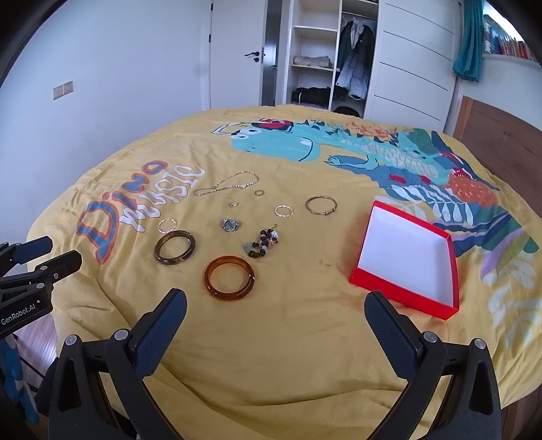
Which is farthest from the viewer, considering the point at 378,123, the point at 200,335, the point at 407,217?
the point at 378,123

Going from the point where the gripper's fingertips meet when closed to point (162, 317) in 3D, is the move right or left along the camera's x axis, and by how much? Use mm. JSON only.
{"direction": "left", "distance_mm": 49}

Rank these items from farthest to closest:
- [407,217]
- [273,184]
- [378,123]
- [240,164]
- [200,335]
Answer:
[378,123]
[240,164]
[273,184]
[407,217]
[200,335]

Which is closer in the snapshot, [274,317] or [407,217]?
[274,317]

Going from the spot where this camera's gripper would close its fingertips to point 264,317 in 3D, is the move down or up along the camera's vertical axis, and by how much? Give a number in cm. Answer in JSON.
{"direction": "down", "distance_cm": 7.8}

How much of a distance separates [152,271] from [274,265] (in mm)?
199

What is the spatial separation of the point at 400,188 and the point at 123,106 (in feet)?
6.247

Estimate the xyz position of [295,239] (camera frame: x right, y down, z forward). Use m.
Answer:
(0.035, 0.015, 0.370)

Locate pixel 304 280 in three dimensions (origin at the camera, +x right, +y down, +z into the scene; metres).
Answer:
(0.042, 0.074, 0.307)

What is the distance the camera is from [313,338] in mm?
240

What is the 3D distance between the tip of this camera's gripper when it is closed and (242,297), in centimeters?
16.7

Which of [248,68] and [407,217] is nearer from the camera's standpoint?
[407,217]

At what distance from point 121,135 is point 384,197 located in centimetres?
183.6

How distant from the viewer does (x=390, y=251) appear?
1.184 feet

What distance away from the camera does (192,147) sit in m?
0.647

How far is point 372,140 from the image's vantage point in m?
0.840

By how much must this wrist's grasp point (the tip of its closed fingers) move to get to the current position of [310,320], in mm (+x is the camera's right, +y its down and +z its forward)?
(45, 82, 130)

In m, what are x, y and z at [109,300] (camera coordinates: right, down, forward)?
(-0.261, 0.108, 0.236)

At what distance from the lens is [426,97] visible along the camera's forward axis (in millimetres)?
1083

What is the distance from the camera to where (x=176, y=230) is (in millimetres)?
356

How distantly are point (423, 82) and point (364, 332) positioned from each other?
1.834 m

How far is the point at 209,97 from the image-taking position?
6.776 feet

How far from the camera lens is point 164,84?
1.430 metres

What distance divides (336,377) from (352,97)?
5.957ft

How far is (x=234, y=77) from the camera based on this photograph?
1.702 metres

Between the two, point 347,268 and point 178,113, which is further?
point 178,113

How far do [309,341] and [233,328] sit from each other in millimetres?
98
